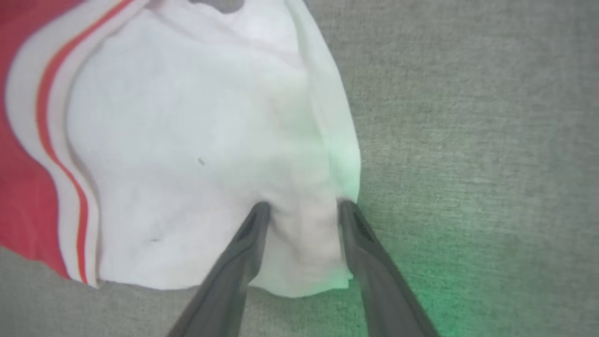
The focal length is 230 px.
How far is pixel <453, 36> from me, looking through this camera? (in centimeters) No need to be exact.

I'd say 8 centimeters.

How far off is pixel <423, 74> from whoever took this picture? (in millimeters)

I'd estimate 86 millimeters.

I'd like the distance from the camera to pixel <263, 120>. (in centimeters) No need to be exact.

That's 9 centimeters.

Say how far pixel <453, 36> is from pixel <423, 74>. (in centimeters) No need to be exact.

Somewhere around 2 centimeters.

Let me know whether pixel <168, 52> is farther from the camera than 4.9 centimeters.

yep

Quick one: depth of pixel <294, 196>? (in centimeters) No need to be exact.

Maybe 9 centimeters.

